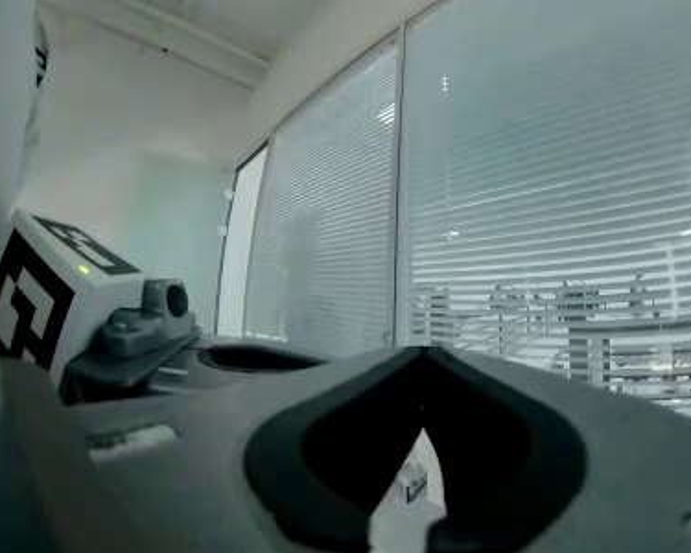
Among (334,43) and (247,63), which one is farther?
(247,63)

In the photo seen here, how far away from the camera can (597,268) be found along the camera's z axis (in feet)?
1.10

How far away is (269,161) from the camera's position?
5.090ft

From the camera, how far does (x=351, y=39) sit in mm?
1026

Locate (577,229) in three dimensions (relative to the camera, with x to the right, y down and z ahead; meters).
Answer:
(0.387, -0.061, 0.359)

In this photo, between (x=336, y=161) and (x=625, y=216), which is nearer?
(x=625, y=216)

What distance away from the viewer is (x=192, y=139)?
2.09 meters

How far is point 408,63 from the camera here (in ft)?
2.34

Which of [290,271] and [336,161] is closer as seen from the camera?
[336,161]

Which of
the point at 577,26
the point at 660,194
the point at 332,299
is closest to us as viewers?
the point at 660,194

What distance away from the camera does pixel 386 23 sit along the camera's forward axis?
83.0cm

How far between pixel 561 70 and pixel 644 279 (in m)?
0.45

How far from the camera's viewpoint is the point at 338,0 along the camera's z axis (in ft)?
4.10

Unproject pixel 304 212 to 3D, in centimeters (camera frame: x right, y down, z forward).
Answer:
(-16.9, -25.0, 113.1)

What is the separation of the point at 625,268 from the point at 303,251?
1.01 metres

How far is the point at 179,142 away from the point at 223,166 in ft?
1.35

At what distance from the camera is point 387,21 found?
0.82 meters

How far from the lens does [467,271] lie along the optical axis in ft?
1.79

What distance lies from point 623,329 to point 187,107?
2908 mm

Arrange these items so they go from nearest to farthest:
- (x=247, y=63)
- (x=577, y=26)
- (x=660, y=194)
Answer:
(x=660, y=194) → (x=577, y=26) → (x=247, y=63)

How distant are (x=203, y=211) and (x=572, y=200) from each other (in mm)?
2408

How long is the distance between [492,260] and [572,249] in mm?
156

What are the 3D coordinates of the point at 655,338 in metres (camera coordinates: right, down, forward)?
(0.441, 0.130, 0.262)
